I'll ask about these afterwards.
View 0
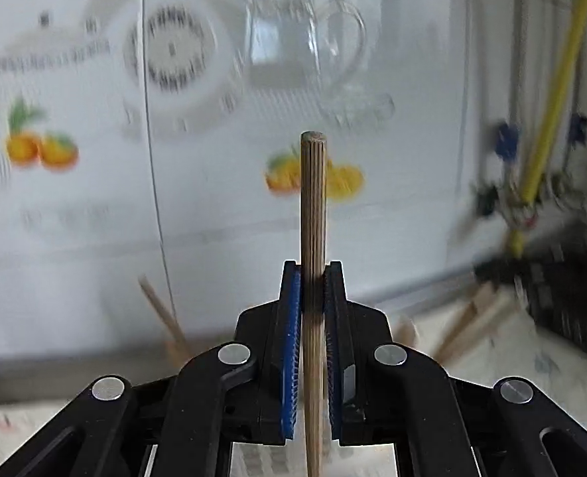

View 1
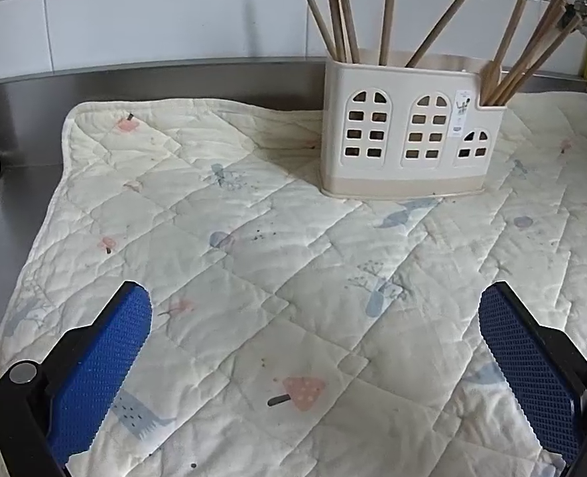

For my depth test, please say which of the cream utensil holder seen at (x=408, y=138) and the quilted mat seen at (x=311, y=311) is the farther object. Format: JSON {"estimate": "cream utensil holder"}
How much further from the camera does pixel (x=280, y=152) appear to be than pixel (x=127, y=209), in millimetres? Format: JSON {"estimate_mm": 92}
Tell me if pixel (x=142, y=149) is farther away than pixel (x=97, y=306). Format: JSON {"estimate": true}
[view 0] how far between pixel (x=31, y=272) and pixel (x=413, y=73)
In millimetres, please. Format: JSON {"estimate_mm": 411}
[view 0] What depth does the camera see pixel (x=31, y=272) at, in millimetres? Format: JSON {"estimate_mm": 314}
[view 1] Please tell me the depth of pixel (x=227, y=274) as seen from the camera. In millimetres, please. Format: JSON {"estimate_mm": 328}
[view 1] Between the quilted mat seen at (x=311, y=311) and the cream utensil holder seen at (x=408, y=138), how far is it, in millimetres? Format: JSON {"estimate_mm": 196}
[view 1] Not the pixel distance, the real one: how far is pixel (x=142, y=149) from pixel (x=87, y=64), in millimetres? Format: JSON {"estimate_mm": 133}
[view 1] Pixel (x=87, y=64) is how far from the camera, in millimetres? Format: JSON {"estimate_mm": 427}
